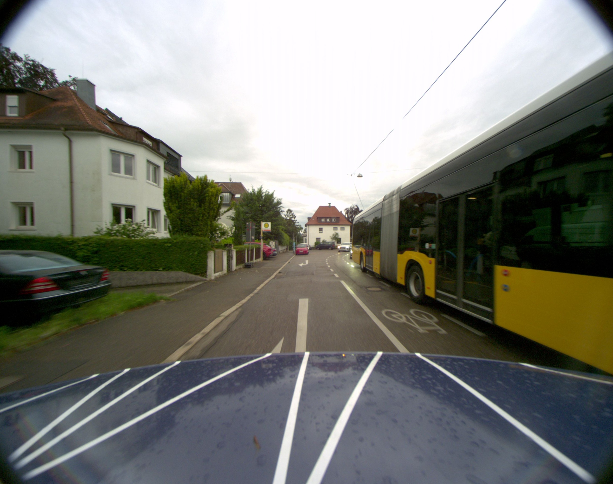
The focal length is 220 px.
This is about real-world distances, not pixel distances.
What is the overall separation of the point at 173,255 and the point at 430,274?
9.36m

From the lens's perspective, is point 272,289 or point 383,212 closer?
point 383,212

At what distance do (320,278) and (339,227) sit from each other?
5067cm

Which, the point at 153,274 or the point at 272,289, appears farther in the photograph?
the point at 153,274

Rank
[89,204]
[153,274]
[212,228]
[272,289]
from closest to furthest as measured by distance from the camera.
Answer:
[272,289], [153,274], [212,228], [89,204]

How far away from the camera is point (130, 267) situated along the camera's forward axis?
9070 mm

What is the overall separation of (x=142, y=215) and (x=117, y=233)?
1842mm

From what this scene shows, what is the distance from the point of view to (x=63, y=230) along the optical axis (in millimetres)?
11719

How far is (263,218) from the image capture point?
28.2 meters

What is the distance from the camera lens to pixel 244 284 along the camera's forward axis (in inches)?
362

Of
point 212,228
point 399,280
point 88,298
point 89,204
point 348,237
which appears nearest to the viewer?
point 88,298

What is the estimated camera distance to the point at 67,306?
398 centimetres

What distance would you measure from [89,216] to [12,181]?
423 cm

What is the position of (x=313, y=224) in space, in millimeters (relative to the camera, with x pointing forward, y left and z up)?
(59241, -1679, 5422)

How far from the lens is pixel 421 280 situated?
4.87m

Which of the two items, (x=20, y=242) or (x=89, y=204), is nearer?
(x=20, y=242)

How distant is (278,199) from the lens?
1215 inches

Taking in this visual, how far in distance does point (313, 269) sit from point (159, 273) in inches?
321

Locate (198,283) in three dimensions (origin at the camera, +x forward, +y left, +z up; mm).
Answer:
(8971, 4544, -1639)

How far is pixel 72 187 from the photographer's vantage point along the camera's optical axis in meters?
11.6

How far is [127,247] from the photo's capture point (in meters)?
8.88

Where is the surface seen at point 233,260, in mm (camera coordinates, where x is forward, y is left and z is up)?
(12010, 4167, -879)

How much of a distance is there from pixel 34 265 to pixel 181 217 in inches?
201
